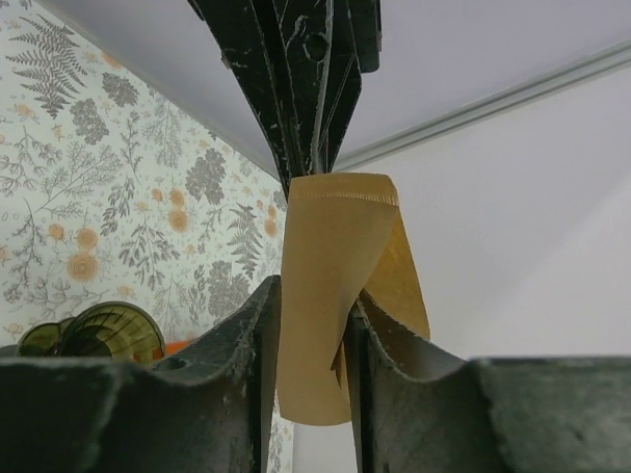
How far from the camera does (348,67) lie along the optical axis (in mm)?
178

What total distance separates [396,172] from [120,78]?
0.560 meters

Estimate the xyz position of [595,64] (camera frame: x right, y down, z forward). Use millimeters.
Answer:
(491, -301, 708)

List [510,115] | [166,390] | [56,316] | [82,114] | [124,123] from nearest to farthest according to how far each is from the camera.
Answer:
[166,390] < [56,316] < [82,114] < [124,123] < [510,115]

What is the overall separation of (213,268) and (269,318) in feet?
2.133

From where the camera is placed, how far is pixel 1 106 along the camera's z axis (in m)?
0.511

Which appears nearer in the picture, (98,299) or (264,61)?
(264,61)

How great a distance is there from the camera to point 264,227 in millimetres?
875

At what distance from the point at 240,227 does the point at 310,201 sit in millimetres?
708

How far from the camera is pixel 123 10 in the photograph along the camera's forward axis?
638 mm

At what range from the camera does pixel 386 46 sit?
2.290 feet

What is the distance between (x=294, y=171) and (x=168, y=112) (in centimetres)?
64.7

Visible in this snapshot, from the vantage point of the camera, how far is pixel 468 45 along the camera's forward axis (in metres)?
0.694

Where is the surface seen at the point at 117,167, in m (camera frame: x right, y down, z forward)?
(-0.303, -0.105, 0.623)

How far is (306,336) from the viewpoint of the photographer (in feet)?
0.441

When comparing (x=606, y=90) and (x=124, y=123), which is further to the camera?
(x=606, y=90)

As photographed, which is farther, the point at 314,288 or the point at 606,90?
the point at 606,90

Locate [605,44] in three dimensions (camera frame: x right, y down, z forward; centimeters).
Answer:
(49.7, -32.9, 69.1)

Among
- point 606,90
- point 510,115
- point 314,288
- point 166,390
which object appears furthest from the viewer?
point 510,115

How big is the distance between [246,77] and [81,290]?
0.495 m

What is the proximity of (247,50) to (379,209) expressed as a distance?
78 mm

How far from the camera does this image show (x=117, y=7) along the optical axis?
633mm

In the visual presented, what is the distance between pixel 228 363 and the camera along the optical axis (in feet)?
0.247
